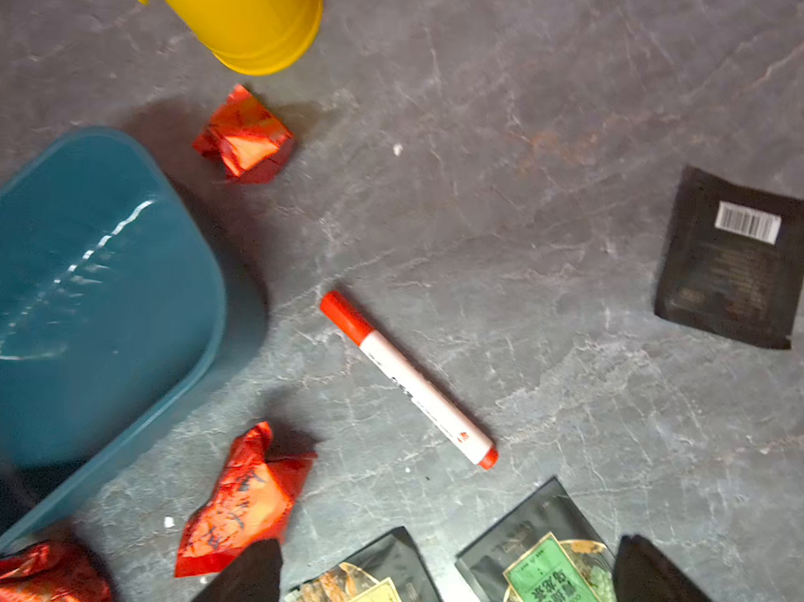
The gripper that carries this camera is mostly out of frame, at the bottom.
Question: Please report the left/right offset of the marker pen near column 393, row 363 from the gripper.
Answer: Close to 3.2cm to the left.

Question: How far ahead, along the approach direction, is the marker pen near column 393, row 363 from the gripper fingers?
Answer: Approx. 16.2cm.

